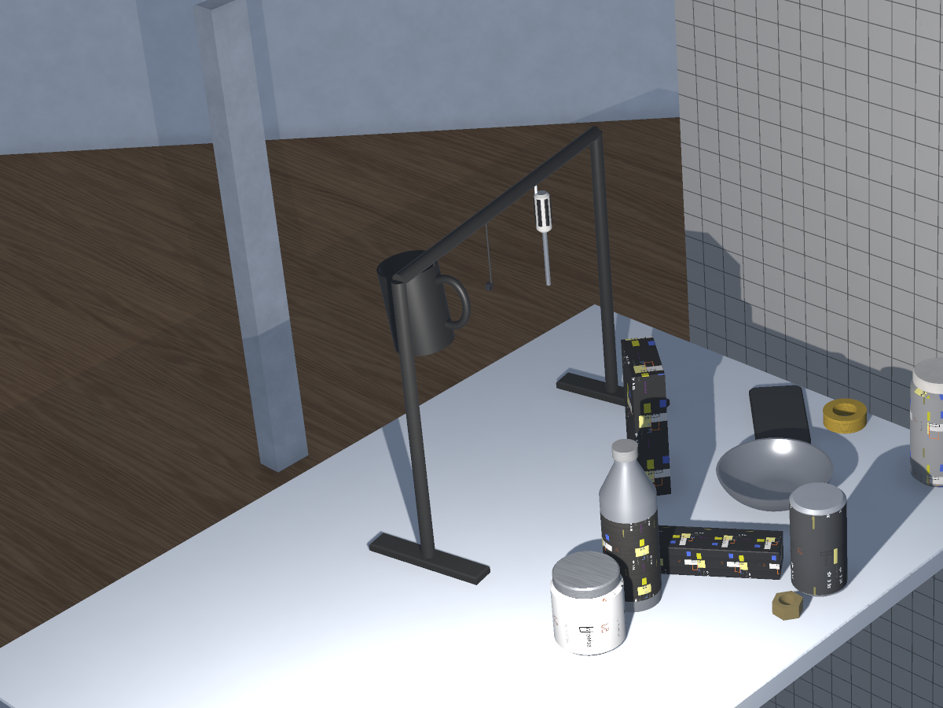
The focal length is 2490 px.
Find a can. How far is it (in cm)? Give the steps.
Position in the image: (818, 539)
Endpoints: (817, 482), (818, 596)
Apparent size = sqrt((818 - 817)**2 + (596 - 482)**2) = 114 px
True size ~ 13.4 cm
Depth = focal length * true size / apparent size = 2490 * 13.4 / 114 = 292.7 cm
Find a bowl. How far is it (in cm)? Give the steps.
Position in the image: (772, 471)
Endpoints: (717, 474), (832, 474)
Apparent size = 832 - 717 = 115 px
True size ~ 14.3 cm
Depth = focal length * true size / apparent size = 2490 * 14.3 / 115 = 309.6 cm
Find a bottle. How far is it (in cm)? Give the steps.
Position in the image: (632, 527)
Endpoints: (601, 527), (658, 523)
Apparent size = sqrt((658 - 601)**2 + (527 - 523)**2) = 57 px
True size ~ 6.5 cm
Depth = focal length * true size / apparent size = 2490 * 6.5 / 57 = 283.9 cm
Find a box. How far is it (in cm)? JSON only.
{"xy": [647, 408], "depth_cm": 307.2}
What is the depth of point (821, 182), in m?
3.454
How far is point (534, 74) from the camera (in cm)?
609.2
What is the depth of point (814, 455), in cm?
313.2
